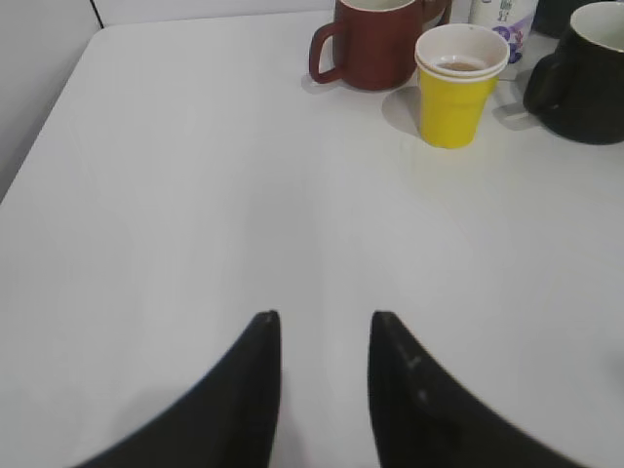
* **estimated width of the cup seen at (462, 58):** 0.056 metres
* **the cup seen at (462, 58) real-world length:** 0.099 metres
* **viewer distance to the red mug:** 0.439 metres
